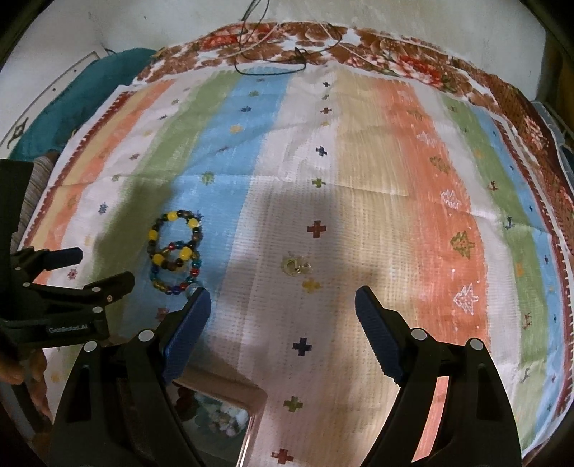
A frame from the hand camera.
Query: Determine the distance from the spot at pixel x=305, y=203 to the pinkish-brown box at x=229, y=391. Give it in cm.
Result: Straight line: 19.7 cm.
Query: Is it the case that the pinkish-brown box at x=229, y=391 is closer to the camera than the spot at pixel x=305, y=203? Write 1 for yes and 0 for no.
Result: 1
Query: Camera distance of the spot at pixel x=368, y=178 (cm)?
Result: Somewhere near 25.5 cm.
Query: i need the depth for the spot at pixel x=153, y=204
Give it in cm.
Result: It's 25.9 cm away.
